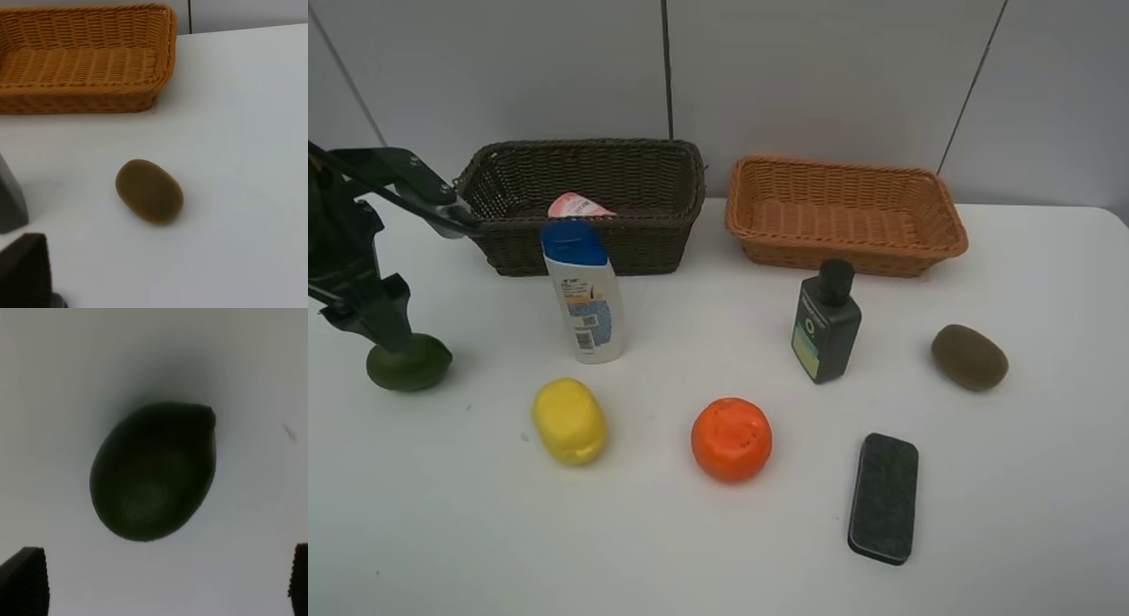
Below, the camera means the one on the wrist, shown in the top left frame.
Which is more close to camera, the tan basket @ x=63, y=104 or the brown fruit @ x=149, y=191?
Answer: Out of the tan basket @ x=63, y=104 and the brown fruit @ x=149, y=191, closest to the camera is the brown fruit.
I'm curious how wide the brown fruit @ x=149, y=191 is.
Answer: From the image, the width of the brown fruit @ x=149, y=191 is estimated at 2.1 in.
What would the brown fruit @ x=149, y=191 measure tip to tip?
Answer: Based on the photo, the length of the brown fruit @ x=149, y=191 is estimated at 3.2 in.
Roughly how far is the tan basket @ x=63, y=104 from the brown fruit @ x=149, y=191 in the actual scene?
Answer: The tan basket @ x=63, y=104 and the brown fruit @ x=149, y=191 sit about 7.8 in from each other.
